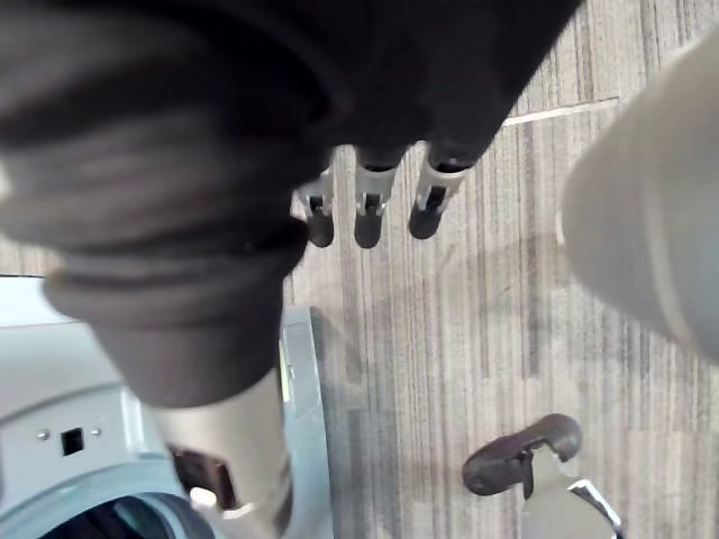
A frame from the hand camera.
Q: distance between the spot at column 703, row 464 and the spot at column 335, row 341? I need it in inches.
Approx. 22.5 in.
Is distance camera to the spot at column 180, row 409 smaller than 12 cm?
Yes.
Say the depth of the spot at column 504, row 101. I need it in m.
Approx. 0.073 m.
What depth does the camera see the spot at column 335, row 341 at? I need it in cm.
Approx. 63.5 cm.
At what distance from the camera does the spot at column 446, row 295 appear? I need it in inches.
Approx. 22.4 in.
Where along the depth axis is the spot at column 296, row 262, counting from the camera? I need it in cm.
Approx. 6.2 cm.
